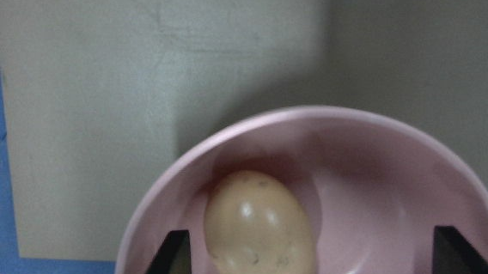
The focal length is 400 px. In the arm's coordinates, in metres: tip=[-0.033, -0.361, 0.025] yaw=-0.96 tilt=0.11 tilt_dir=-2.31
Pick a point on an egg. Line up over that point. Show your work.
Egg: pixel (259, 234)
Spot straight below the gripper: (308, 237)
Error right in the picture ≈ -0.019 m
Error up in the picture ≈ 0.007 m
Picture right, in the arm's axes = (cos(yaw), sin(yaw)) = (cos(-0.96), sin(-0.96)) = (0.574, -0.819)
Picture up, in the arm's axes = (-sin(yaw), cos(yaw)) = (0.819, 0.574)
Move = error right × picture right + error up × picture up = -0.019 × (0.574, -0.819) + 0.007 × (0.819, 0.574) = (-0.005, 0.020) m
New position = tip + move = (-0.033, -0.361) + (-0.005, 0.020) = (-0.038, -0.341) m
Distance to move = √((-0.005)² + 0.020²) = 0.021 m
Lined up before the move (within 0.02 m)? 0.021 ≥ 0.02, so no
